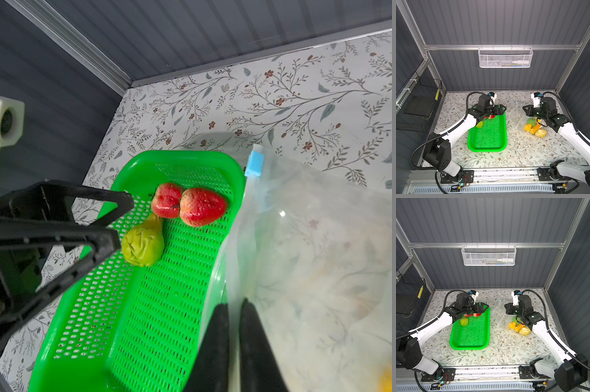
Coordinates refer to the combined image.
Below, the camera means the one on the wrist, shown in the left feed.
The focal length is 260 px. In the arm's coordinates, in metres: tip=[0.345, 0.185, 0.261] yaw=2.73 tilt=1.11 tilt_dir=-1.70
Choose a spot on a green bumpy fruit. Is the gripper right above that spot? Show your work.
Green bumpy fruit: at (142, 245)
Going straight down, the gripper lands at: (341, 334)
Error right in the picture ≈ -0.272 m
Error up in the picture ≈ 0.119 m
Picture right, in the arm's axes = (cos(yaw), sin(yaw)) = (cos(2.73), sin(2.73)) = (-0.916, 0.400)
Picture up, in the arm's axes = (-sin(yaw), cos(yaw)) = (-0.400, -0.916)
Move = error right * picture right + error up * picture up = -0.272 * (-0.916, 0.400) + 0.119 * (-0.400, -0.916) = (0.202, -0.218) m
Goal = tip + move = (0.345, 0.185) + (0.202, -0.218) = (0.547, -0.033) m
Distance to move = sqrt(0.202^2 + (-0.218)^2) = 0.297 m
Lined up (within 0.02 m)? 0.297 >= 0.02, so no
